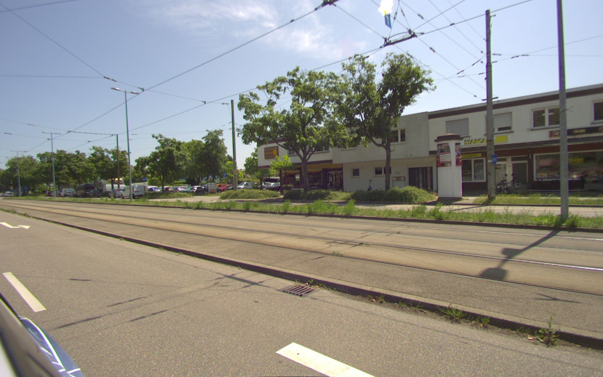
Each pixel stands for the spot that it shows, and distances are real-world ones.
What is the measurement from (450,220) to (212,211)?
12553 millimetres

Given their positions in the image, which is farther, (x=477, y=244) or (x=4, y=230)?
(x=4, y=230)

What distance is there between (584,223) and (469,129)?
62.2 ft

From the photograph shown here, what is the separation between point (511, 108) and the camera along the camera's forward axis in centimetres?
2314

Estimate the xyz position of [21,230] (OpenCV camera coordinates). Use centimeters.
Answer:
(-1132, 172, 1289)

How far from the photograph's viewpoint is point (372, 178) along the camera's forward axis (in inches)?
1288

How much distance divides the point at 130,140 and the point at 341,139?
20.7 metres

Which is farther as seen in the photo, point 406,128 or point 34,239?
point 406,128

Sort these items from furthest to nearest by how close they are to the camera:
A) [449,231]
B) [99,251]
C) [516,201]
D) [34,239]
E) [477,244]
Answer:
1. [516,201]
2. [34,239]
3. [449,231]
4. [99,251]
5. [477,244]

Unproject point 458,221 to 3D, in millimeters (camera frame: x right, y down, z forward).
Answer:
(4995, 1026, 9717)

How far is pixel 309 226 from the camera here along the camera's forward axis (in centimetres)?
1074

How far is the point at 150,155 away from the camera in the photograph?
157 feet

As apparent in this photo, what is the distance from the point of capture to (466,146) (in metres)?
25.2

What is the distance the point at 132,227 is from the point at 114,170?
5275 cm

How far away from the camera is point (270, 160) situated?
39930 millimetres

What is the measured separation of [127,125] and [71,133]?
22.0 ft

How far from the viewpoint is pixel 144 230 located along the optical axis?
37.0 feet

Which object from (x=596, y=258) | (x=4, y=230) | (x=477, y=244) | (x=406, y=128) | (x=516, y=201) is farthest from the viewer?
(x=406, y=128)

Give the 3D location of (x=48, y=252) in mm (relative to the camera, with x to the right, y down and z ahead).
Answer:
(-6320, 1604, 7988)

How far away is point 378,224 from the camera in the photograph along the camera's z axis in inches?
421

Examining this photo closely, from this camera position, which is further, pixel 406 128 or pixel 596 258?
pixel 406 128

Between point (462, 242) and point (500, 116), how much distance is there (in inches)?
840

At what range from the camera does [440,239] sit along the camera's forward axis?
7.58 metres
